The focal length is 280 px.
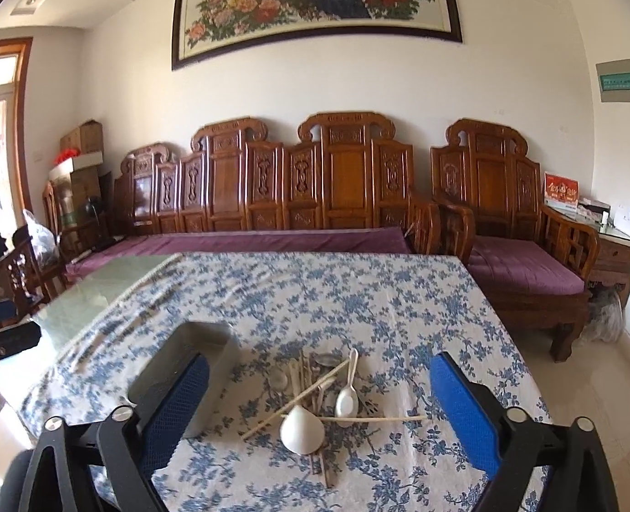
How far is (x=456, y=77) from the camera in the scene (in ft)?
3.932

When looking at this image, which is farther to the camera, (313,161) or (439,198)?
(313,161)

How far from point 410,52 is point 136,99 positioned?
1871mm

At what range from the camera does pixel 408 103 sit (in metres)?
1.321

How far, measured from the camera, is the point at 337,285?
689 mm

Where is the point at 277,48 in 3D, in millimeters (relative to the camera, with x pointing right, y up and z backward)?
(-223, 1232, -1320)

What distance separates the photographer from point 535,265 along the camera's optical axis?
925 millimetres

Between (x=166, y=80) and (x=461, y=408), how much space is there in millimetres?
2182

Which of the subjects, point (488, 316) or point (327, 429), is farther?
point (488, 316)

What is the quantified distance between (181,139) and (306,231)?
108.0 cm

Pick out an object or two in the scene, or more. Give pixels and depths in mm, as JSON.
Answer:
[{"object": "armchair", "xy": [504, 227], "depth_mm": 1293}]

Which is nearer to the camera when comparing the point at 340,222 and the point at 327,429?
the point at 327,429

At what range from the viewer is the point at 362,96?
4.455ft

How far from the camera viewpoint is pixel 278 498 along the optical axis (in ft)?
0.737

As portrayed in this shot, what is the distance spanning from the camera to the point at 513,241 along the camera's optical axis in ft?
3.995

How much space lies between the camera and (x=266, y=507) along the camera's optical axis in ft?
0.695

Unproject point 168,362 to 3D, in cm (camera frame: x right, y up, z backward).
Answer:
(-25.5, -17.9, -41.3)

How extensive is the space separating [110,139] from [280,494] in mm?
2500
